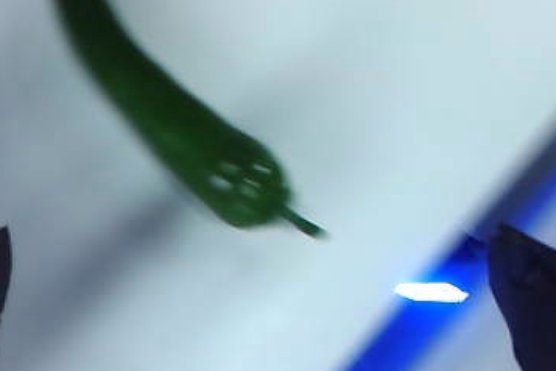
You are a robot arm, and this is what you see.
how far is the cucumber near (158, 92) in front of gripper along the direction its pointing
4.6 inches

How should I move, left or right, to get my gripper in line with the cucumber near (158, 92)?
left

